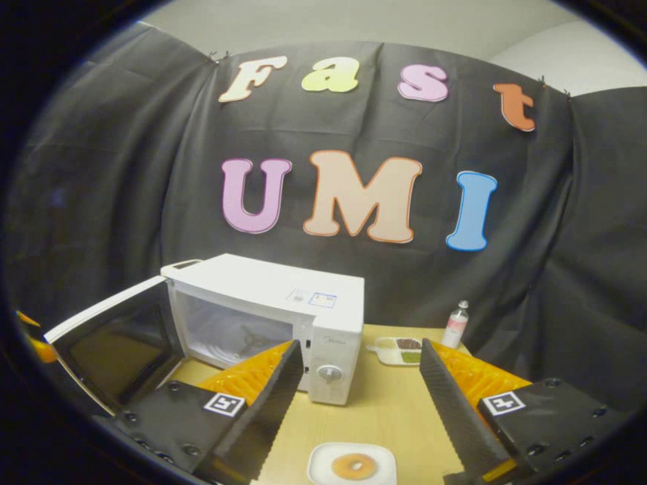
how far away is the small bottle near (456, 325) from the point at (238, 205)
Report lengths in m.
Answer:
My estimate is 0.878 m.
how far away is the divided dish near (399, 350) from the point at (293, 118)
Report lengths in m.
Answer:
My estimate is 0.953 m.
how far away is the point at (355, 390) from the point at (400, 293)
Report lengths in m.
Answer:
My estimate is 0.427 m.
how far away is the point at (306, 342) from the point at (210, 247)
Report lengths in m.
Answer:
My estimate is 0.661 m.
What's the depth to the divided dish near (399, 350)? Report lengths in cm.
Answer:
About 62.7 cm.
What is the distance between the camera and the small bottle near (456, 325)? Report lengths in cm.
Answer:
Somewhere near 61.9 cm.
